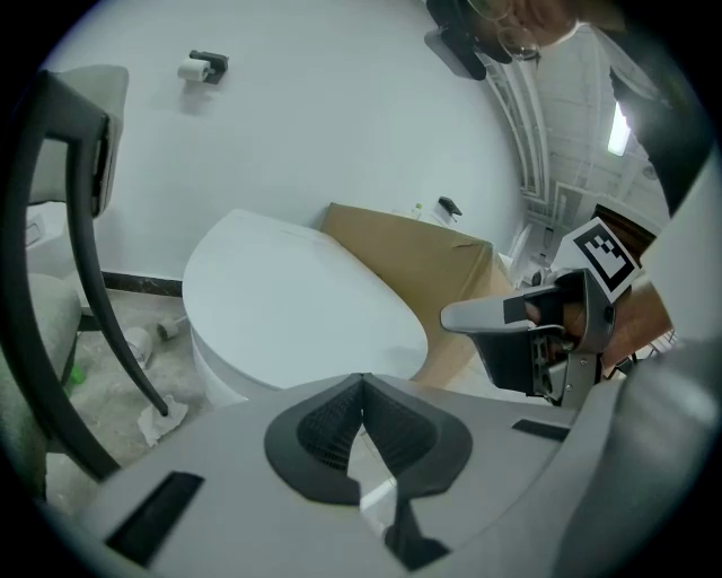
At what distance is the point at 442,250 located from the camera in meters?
0.338

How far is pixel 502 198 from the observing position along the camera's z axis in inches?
70.65

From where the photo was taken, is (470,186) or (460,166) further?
(470,186)

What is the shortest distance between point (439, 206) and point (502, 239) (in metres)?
2.254

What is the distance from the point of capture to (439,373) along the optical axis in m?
0.411

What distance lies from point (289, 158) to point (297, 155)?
41 millimetres

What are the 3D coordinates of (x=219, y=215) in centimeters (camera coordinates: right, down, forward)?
(-61.5, -33.3, 59.8)

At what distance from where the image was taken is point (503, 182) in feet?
5.368

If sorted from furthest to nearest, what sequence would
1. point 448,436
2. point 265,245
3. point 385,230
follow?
1. point 385,230
2. point 265,245
3. point 448,436

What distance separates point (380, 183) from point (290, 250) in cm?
84.1

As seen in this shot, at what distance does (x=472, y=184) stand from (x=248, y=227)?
75.15 inches

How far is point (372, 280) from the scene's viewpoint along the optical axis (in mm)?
390

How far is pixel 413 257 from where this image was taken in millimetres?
396

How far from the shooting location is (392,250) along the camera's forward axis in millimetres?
453

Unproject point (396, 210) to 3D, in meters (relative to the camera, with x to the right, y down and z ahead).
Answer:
(0.171, -0.355, 0.711)

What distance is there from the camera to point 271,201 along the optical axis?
0.693 m

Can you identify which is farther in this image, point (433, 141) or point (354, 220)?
point (433, 141)
